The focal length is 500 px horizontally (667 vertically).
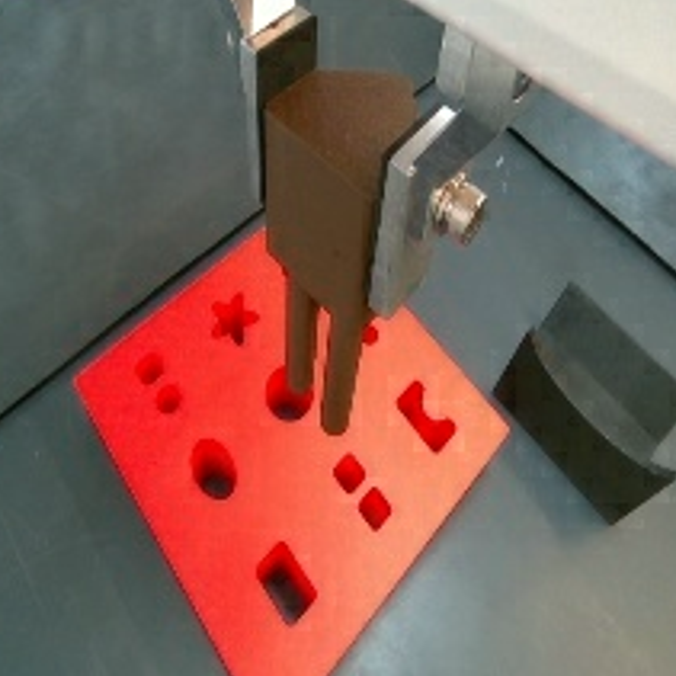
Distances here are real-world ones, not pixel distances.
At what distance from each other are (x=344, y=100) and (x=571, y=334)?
0.399 m

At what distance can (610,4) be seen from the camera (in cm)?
6.3

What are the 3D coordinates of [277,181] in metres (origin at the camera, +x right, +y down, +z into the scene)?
(-0.017, -0.033, 0.140)

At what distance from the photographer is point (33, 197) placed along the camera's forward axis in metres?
0.377

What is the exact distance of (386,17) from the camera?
565 mm

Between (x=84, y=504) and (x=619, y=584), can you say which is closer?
(x=84, y=504)

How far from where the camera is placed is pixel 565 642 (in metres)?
0.373

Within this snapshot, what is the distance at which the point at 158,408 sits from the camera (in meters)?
0.360

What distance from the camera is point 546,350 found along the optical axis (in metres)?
0.473

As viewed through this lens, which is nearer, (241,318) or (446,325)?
(241,318)

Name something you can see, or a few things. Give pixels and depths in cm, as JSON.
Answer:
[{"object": "flat red board", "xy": [286, 443], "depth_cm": 35.5}]

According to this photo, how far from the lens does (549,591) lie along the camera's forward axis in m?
0.387

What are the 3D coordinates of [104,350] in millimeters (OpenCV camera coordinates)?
(-202, 8, 419)

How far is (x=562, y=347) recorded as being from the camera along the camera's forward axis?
0.476 metres

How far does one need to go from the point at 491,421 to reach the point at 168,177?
313mm

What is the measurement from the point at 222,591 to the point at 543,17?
11.89 inches

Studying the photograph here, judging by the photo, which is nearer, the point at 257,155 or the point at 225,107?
the point at 257,155

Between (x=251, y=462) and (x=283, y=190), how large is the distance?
231mm
